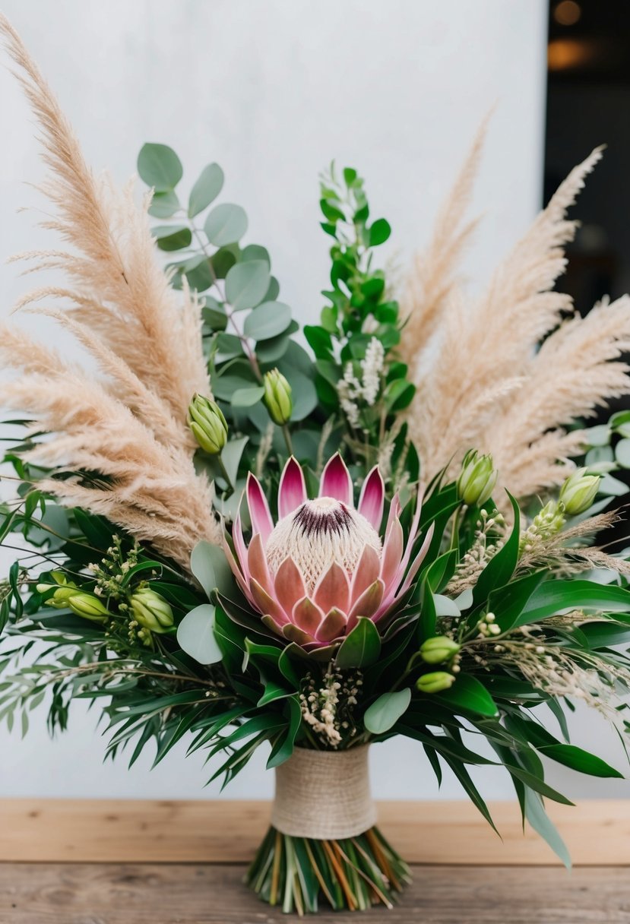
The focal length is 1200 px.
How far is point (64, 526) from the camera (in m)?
0.936
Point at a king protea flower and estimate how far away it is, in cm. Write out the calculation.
Pixel: (324, 555)
Edges: (236, 580), (418, 530)
Apparent span = √((418 - 236)² + (580 - 530)²) = 189 px
Physical span ≈ 12.8 cm
Distance from the camera = focal length × physical span / apparent span = 1200 × 12.8 / 189 = 81.3 cm
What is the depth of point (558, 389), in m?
0.929
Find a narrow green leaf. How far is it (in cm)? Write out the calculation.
Pixel: (545, 825)
Edges: (525, 787), (570, 868)
Apparent span = √((570 - 525)² + (868 - 787)²) = 93 px
Physical span ≈ 6.3 cm
Distance from the camera = focal length × physical span / apparent span = 1200 × 6.3 / 93 = 81.3 cm
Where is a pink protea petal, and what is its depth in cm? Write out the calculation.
Pixel: (409, 543)
Edges: (394, 589), (420, 497)
Apparent span = √((420 - 394)² + (589 - 497)²) = 96 px
Physical span ≈ 6.6 cm
Distance from the camera = focal length × physical span / apparent span = 1200 × 6.6 / 96 = 82.5 cm
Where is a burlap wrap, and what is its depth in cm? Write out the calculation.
Pixel: (324, 795)
Edges: (273, 804), (368, 786)
Apparent span = √((368 - 273)² + (804 - 786)²) = 97 px
Physical span ≈ 7.3 cm
Distance from the camera = focal length × physical span / apparent span = 1200 × 7.3 / 97 = 90.3 cm
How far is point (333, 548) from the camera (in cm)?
81.1
